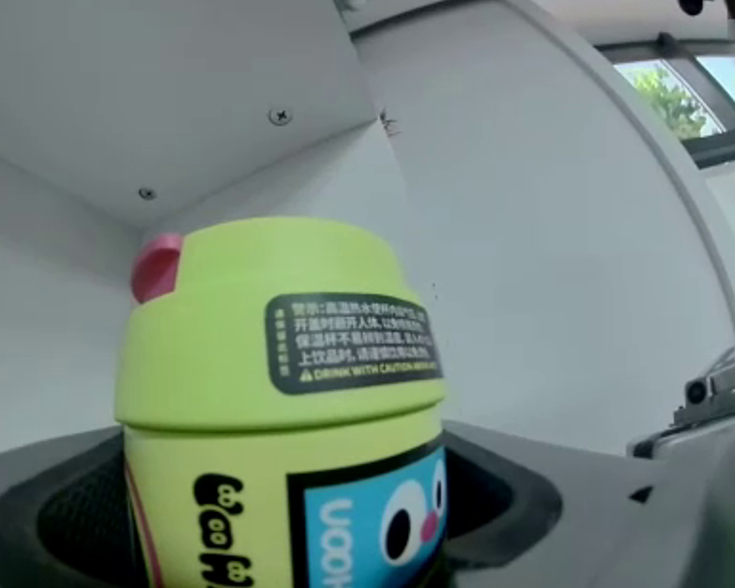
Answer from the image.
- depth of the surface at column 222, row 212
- 187 mm
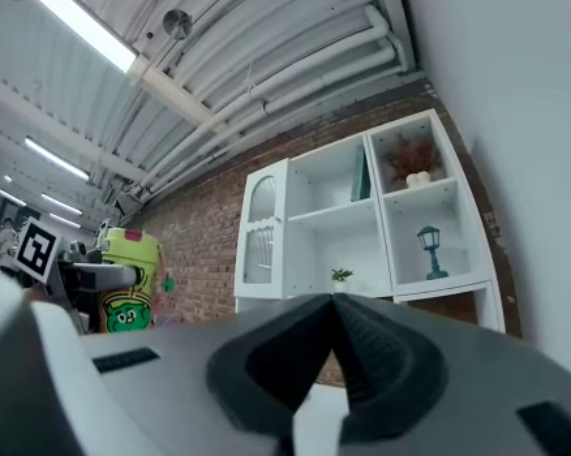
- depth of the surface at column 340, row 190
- 985 mm
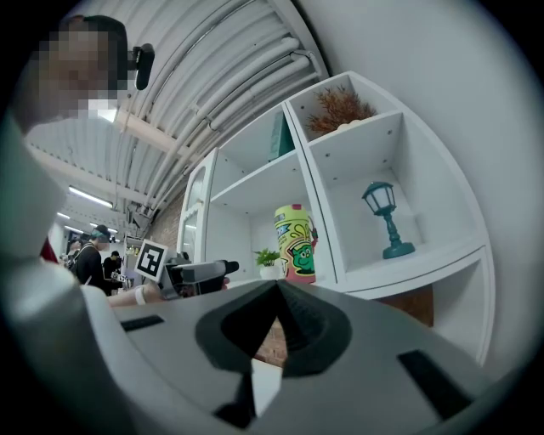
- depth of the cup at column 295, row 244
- 259 mm
